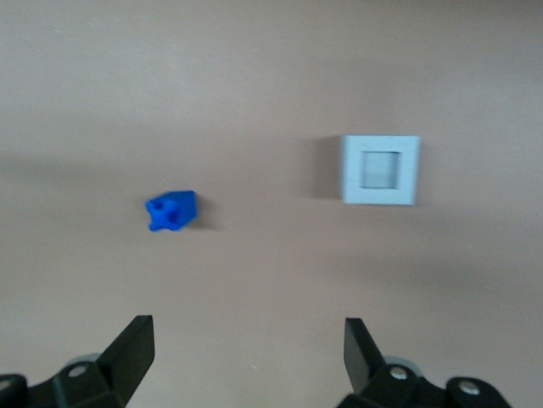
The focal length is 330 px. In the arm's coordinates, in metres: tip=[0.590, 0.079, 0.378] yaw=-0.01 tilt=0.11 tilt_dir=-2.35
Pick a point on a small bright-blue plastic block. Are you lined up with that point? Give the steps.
Small bright-blue plastic block: at (172, 210)
Where the gripper would land: (288, 188)
Error right in the image ≈ -0.163 m
Error up in the image ≈ -0.019 m
Image right, in the arm's axes = (cos(yaw), sin(yaw)) = (cos(-0.01), sin(-0.01)) = (1.000, -0.010)
Image up, in the arm's axes = (-sin(yaw), cos(yaw)) = (0.010, 1.000)
Move = error right × image right + error up × image up = -0.163 × (1.000, -0.010) + (-0.019) × (0.010, 1.000) = (-0.163, -0.017) m
Goal = tip + move = (0.590, 0.079) + (-0.163, -0.017) = (0.427, 0.062) m
Distance to move = √((-0.163)² + (-0.017)²) = 0.164 m
Lined up (within 0.02 m)? 0.164 ≥ 0.02, so no
